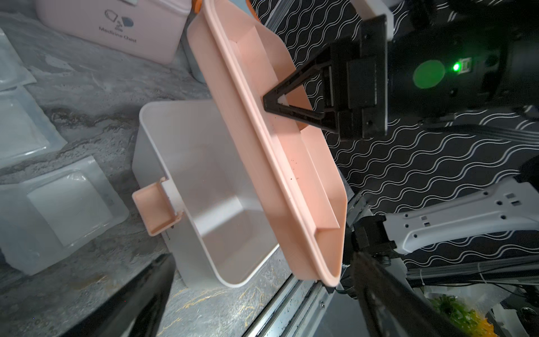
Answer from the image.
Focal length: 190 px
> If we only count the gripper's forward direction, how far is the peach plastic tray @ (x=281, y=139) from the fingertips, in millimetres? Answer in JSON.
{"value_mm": 147}
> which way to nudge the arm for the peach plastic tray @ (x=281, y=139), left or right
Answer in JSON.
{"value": "right"}
